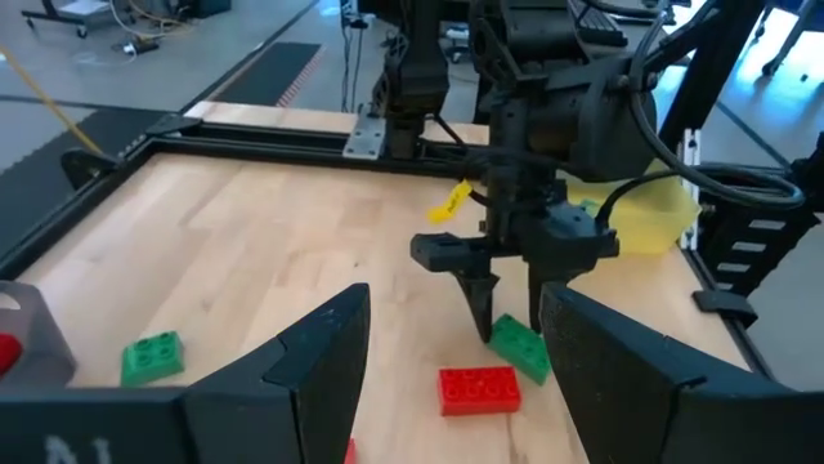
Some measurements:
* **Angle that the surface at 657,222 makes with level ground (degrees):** 88
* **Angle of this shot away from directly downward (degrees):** 49
